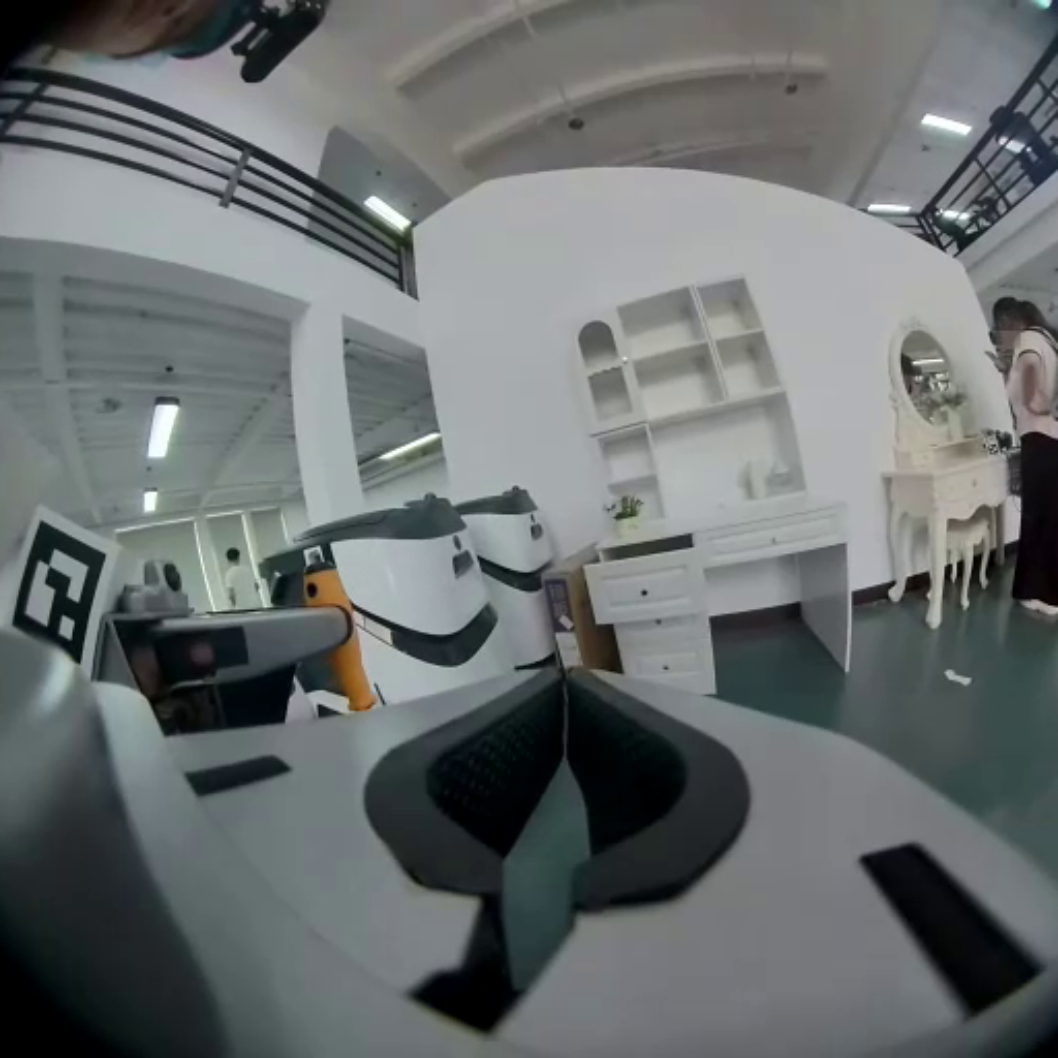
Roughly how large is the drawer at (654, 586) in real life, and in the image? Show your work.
Real size ≈ 37.0 cm
Edges: (591, 596), (704, 579)
Size in the image = sqrt((704 - 591)^2 + (596 - 579)^2) = 114 px
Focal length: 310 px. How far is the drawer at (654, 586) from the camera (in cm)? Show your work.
Distance from the camera = focal length * real size / size in the image = 310 * 37.0 / 114 = 100.6 cm
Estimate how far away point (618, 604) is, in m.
1.019
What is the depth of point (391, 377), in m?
2.753
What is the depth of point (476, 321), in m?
1.938
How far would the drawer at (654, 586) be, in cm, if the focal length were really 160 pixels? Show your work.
Distance from the camera = focal length * real size / size in the image = 160 * 37.0 / 114 = 51.9 cm
